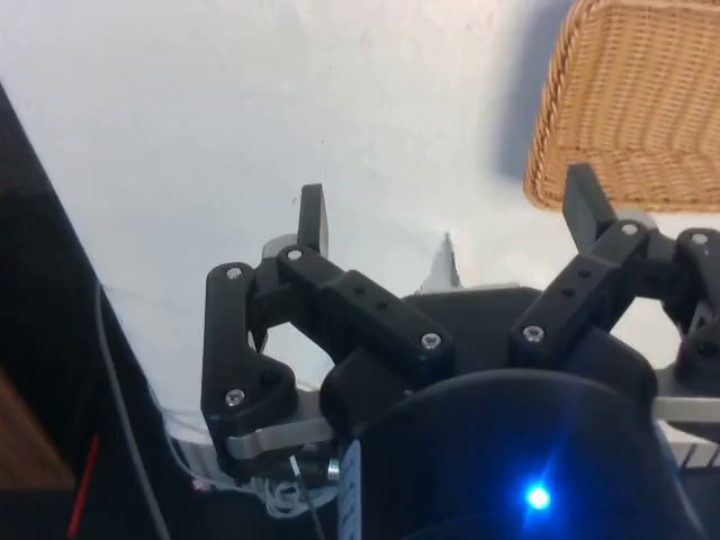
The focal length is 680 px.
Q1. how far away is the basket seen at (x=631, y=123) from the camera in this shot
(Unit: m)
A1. Around 0.593 meters.

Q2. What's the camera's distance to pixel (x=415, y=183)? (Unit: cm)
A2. Around 65.1 centimeters.

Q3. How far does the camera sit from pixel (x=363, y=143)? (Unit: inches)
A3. Around 24.3 inches.

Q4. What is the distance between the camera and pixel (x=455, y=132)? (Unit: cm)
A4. Around 61.0 centimeters.

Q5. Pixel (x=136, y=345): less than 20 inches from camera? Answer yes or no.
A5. No.

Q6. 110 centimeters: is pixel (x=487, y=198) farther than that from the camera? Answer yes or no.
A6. No.

